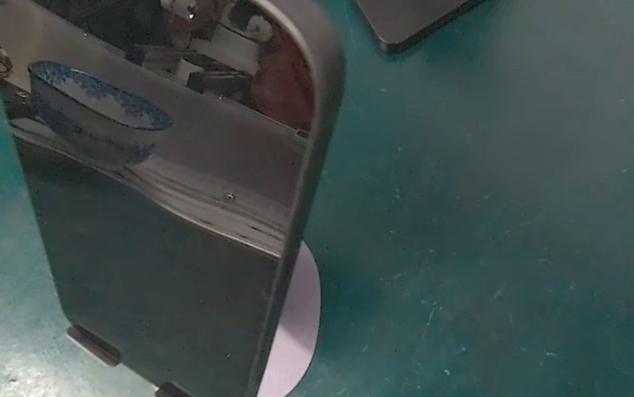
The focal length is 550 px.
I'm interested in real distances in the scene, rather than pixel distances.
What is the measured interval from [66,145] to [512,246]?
0.598 feet

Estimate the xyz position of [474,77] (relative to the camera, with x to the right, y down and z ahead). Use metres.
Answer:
(0.075, -0.052, 0.258)

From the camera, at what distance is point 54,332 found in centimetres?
25.5

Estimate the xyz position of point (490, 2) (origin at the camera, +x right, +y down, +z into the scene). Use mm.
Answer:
(84, -87, 267)

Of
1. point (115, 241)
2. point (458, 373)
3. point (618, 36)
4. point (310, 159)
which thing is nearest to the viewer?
point (310, 159)

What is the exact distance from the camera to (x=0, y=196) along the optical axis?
276 millimetres

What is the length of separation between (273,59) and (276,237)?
0.04 meters

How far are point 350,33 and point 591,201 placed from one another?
0.438 ft

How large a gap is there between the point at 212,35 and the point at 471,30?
206 millimetres

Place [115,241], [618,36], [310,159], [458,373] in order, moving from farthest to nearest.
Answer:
[618,36], [458,373], [115,241], [310,159]

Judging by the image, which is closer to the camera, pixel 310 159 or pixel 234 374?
pixel 310 159

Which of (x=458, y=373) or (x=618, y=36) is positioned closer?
(x=458, y=373)

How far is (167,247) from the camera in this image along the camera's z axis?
0.13 m

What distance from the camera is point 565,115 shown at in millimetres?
248

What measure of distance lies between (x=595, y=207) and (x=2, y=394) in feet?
0.91

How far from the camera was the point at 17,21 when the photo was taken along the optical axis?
0.344 ft

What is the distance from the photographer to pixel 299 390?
0.23 metres

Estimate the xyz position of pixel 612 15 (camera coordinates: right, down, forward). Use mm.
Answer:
(139, -79, 257)

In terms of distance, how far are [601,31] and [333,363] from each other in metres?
0.19

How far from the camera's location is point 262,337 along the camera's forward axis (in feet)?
0.44

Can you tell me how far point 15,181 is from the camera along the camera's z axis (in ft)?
0.91

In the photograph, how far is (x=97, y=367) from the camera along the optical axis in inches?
9.76
